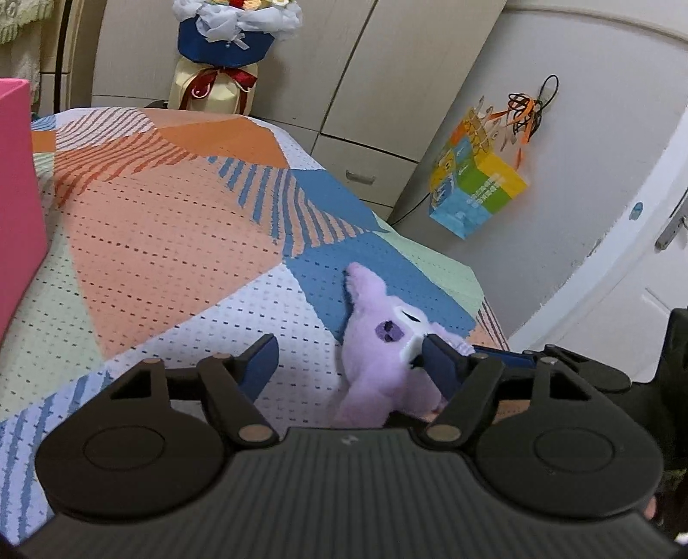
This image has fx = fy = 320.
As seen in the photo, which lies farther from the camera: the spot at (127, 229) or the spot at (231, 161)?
The spot at (231, 161) is farther.

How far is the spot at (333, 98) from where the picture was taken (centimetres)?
I'd estimate 79.1 centimetres.

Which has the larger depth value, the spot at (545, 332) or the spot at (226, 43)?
The spot at (545, 332), it's more distant.

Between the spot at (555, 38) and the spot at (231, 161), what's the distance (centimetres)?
Straight line: 79.9 centimetres.

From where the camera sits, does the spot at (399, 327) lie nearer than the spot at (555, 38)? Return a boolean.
True

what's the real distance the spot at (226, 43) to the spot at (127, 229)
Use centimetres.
Roughly 46.8 centimetres in a straight line.

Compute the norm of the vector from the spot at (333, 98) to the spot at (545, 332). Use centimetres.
It comes to 77.0 centimetres.

